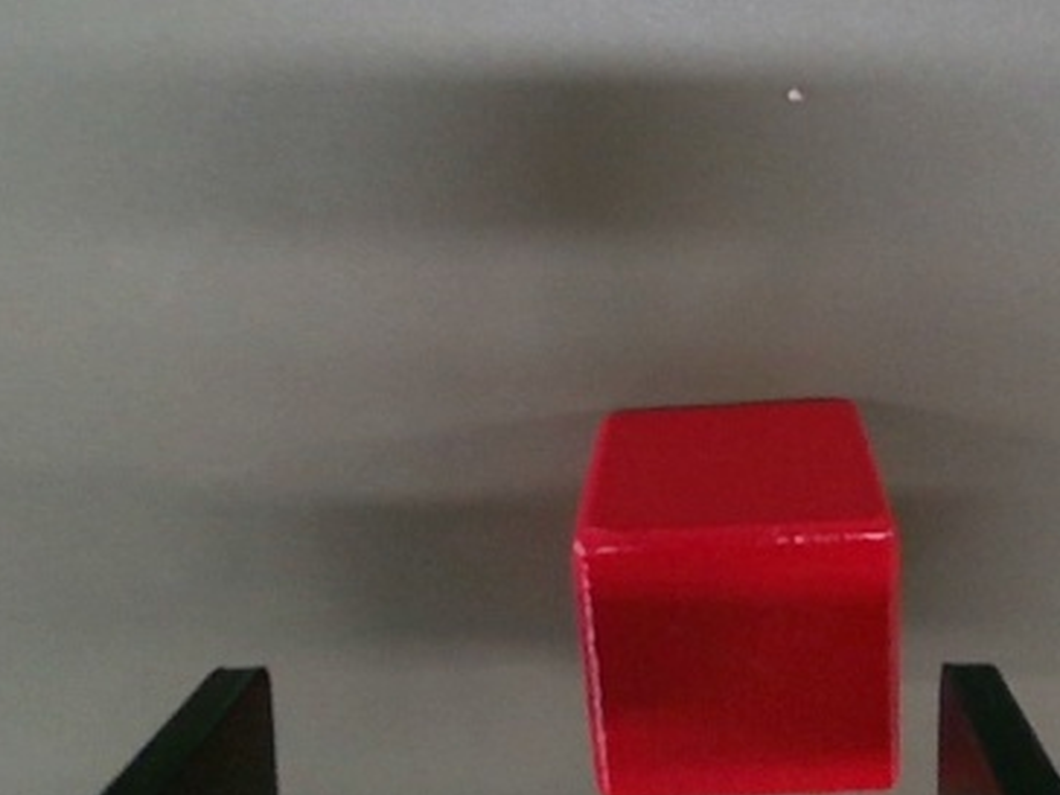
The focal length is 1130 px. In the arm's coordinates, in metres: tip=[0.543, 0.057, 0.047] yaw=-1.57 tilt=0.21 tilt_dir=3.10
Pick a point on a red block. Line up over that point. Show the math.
Red block: pixel (738, 528)
Going straight down, the gripper lands at: (612, 646)
Error right in the picture ≈ 0.020 m
Error up in the picture ≈ 0.018 m
Picture right, in the arm's axes = (cos(yaw), sin(yaw)) = (cos(-1.57), sin(-1.57)) = (0.001, -1.000)
Picture up, in the arm's axes = (-sin(yaw), cos(yaw)) = (1.000, 0.001)
Move = error right × picture right + error up × picture up = 0.020 × (0.001, -1.000) + 0.018 × (1.000, 0.001) = (0.018, -0.020) m
Goal = tip + move = (0.543, 0.057) + (0.018, -0.020) = (0.561, 0.037) m
Length of the move = √(0.018² + (-0.020)²) = 0.027 m
Lined up before the move (within 0.02 m)? 0.027 ≥ 0.02, so no
